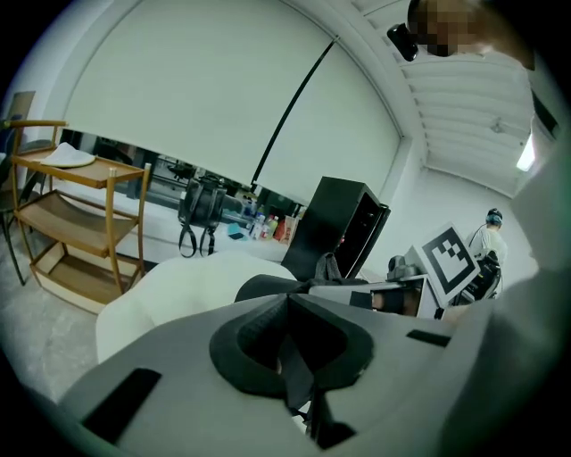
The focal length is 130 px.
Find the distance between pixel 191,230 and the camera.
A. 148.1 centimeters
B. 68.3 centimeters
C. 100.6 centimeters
B. 68.3 centimeters
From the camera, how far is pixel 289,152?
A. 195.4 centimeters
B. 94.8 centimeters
B. 94.8 centimeters
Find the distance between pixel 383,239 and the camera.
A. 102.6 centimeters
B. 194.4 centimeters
B. 194.4 centimeters
